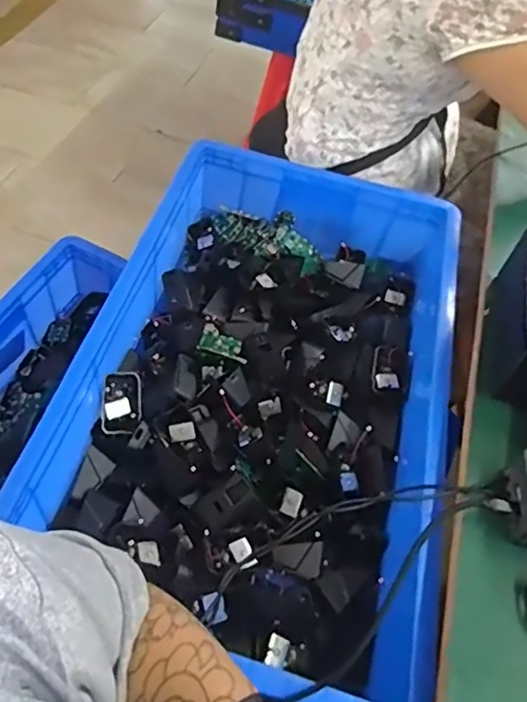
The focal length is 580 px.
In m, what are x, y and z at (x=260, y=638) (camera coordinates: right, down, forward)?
(-0.005, 0.280, 0.597)

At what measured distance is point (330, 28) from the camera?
79.1cm

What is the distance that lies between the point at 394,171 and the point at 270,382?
40.3 cm

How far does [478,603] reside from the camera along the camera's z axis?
511 millimetres

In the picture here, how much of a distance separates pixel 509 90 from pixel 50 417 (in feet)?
2.164

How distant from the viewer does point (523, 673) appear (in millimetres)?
485

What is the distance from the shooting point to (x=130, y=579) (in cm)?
37.8

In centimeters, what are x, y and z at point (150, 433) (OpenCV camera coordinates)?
(-13.2, 9.3, 66.8)

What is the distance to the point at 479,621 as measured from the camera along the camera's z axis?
1.658ft

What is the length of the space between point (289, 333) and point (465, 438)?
0.915 ft

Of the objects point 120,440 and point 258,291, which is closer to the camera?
point 120,440

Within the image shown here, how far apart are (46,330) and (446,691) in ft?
2.339

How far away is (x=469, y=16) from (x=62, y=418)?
0.638 metres

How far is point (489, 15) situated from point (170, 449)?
614 mm

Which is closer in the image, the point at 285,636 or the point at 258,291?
the point at 285,636

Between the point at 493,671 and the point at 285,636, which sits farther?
the point at 285,636

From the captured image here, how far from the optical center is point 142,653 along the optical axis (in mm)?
366

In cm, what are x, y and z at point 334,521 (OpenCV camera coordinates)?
(7.7, 18.8, 67.4)

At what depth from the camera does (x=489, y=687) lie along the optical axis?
1.562ft

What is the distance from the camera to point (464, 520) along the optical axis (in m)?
0.539

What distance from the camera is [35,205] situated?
1.703m

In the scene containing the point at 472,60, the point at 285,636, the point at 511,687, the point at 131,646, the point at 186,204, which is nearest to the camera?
the point at 131,646

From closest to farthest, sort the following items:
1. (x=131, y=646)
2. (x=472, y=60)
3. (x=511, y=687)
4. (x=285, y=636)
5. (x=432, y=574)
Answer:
(x=131, y=646) < (x=511, y=687) < (x=432, y=574) < (x=285, y=636) < (x=472, y=60)
